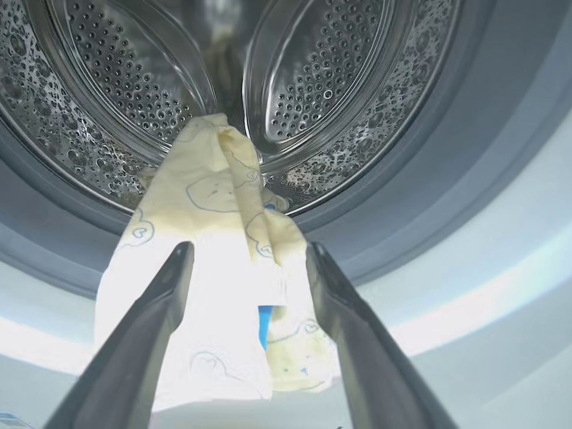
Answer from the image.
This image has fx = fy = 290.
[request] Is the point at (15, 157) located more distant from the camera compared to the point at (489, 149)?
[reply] yes
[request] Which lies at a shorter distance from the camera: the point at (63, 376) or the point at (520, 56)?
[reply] point at (520, 56)
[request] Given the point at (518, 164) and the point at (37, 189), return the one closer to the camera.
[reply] point at (518, 164)
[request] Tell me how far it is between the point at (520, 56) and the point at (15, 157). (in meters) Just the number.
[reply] 0.290
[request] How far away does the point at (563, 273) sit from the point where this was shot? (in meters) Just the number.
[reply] 0.179
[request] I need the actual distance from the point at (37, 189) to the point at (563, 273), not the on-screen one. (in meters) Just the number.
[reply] 0.337
